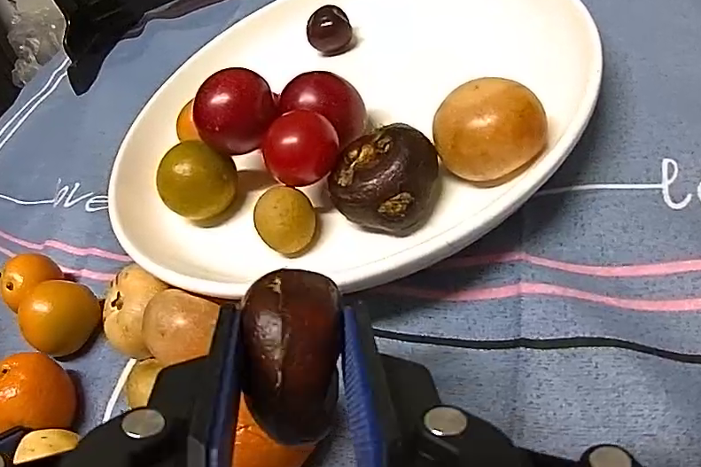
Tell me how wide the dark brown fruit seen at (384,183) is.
4.3 cm
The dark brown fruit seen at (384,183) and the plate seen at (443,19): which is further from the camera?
The plate
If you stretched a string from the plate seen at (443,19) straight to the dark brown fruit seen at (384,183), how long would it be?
14.8 cm
